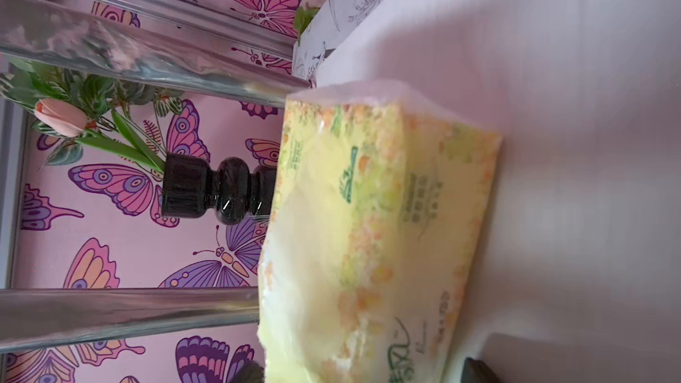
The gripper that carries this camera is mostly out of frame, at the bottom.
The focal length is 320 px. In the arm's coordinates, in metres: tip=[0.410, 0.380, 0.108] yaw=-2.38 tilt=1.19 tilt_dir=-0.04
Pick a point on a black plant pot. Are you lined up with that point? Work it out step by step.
Black plant pot: at (234, 190)
Going straight down, the gripper lands at: (436, 370)
Error right in the image ≈ -0.417 m
Error up in the image ≈ 0.165 m
Image right, in the arm's axes = (cos(yaw), sin(yaw)) = (cos(-2.38), sin(-2.38)) = (-0.724, -0.690)
Image up, in the arm's axes = (-sin(yaw), cos(yaw)) = (0.690, -0.724)
Move = error right × image right + error up × image up = -0.417 × (-0.724, -0.690) + 0.165 × (0.690, -0.724) = (0.416, 0.168) m
Goal = tip + move = (0.410, 0.380) + (0.416, 0.168) = (0.826, 0.548) m
Distance to move = √(0.416² + 0.168²) = 0.449 m
Lined up (within 0.02 m)? 0.449 ≥ 0.02, so no
